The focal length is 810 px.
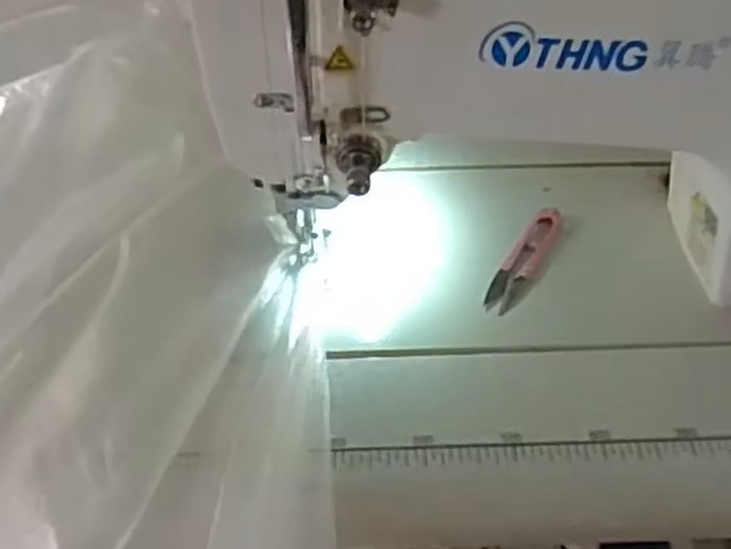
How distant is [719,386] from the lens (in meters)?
0.552

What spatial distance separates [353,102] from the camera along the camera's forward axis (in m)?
0.426

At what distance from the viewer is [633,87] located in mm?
411

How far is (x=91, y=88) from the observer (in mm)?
554

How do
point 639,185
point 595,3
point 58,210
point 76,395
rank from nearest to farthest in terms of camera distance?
1. point 595,3
2. point 76,395
3. point 58,210
4. point 639,185

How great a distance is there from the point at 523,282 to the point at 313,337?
0.147 metres

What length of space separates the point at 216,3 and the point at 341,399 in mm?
230

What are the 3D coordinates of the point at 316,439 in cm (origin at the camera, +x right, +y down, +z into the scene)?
(-2.7, 9.2, 45.2)

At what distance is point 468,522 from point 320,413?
10.3 centimetres

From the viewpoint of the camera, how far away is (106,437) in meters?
0.412

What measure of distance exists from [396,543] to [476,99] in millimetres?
245

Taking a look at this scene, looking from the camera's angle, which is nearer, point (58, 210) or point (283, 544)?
point (283, 544)

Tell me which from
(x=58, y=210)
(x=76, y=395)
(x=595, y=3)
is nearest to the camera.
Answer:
(x=595, y=3)

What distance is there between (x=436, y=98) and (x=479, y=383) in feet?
0.592

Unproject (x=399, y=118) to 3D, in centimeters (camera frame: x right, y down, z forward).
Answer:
(1.8, -8.4, 43.4)

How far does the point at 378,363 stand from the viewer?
505 mm

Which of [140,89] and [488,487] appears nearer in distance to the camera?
[488,487]

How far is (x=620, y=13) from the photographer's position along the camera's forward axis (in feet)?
1.276

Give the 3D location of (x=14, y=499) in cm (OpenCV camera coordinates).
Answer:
(-17.5, 11.2, 40.6)

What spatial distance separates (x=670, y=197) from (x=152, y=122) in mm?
384

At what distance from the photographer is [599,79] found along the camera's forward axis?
1.336ft

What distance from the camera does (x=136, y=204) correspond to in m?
0.547

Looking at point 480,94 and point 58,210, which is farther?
point 58,210
